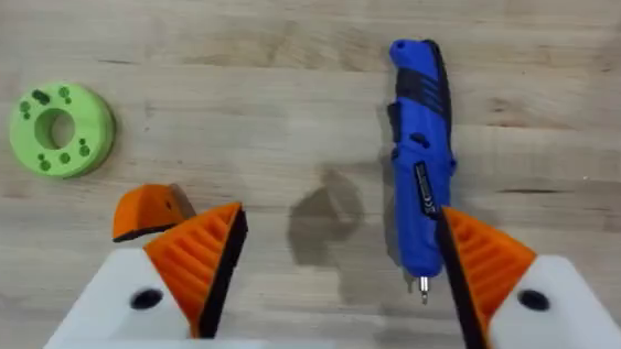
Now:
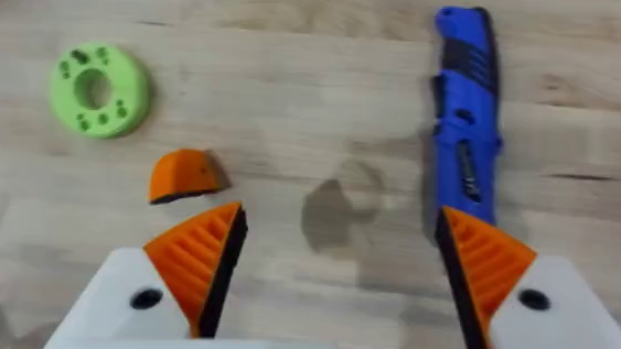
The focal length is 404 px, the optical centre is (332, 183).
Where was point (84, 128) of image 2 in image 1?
[44, 168]
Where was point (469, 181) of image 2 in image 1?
[427, 200]
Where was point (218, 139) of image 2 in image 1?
[184, 172]
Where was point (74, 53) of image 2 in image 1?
[35, 93]
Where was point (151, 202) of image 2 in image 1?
[115, 239]
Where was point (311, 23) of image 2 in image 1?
[273, 58]
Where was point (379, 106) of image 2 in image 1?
[341, 133]
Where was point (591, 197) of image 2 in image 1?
[542, 210]
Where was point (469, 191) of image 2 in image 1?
[427, 209]
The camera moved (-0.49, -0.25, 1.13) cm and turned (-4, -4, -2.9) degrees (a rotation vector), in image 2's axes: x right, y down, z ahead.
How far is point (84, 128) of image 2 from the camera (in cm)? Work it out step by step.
Match in image 1: (44, 168)
Lens distortion: small
Corrected for the turn = (44, 168) rotated by (4, 4, 2.9) degrees = (85, 128)
Shift in x = 85 - 84 = 1 px, too small to triangulate
Estimated depth ~ 37.4 cm
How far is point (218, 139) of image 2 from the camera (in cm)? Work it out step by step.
Match in image 1: (184, 172)
Lens distortion: small
Corrected for the turn = (184, 172) rotated by (4, 4, 2.9) degrees = (216, 138)
Shift in x = 216 - 218 = -2 px, too small to triangulate
Estimated depth ~ 38.0 cm
